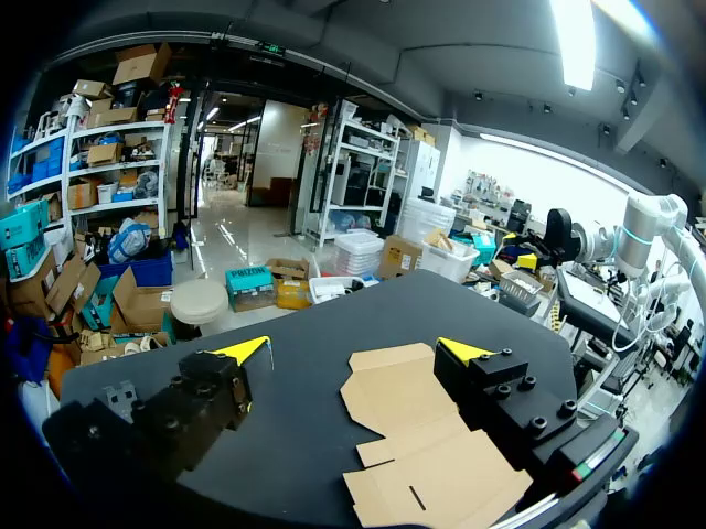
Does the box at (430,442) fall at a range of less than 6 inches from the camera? no
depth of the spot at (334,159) 2772 millimeters
